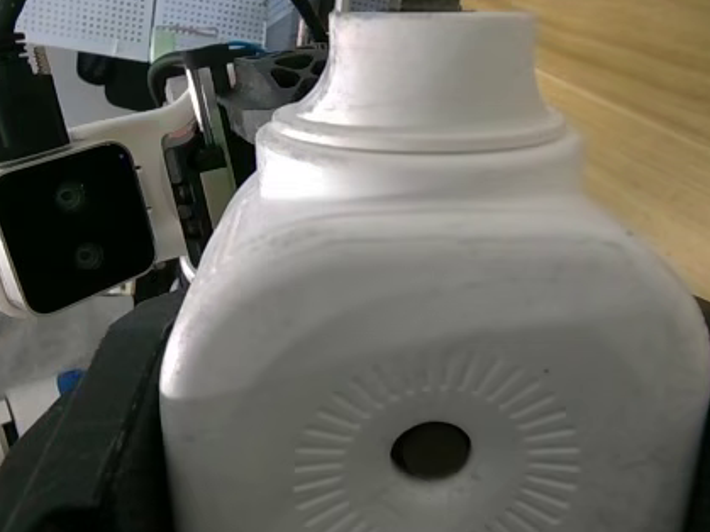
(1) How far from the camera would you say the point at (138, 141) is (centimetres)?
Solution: 19.8
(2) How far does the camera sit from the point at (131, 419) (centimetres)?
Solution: 6.7
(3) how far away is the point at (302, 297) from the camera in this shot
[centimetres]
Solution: 6.2
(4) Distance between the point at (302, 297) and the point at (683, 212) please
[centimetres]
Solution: 32.7
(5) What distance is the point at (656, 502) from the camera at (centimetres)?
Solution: 7.2
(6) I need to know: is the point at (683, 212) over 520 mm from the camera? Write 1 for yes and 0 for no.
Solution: 0
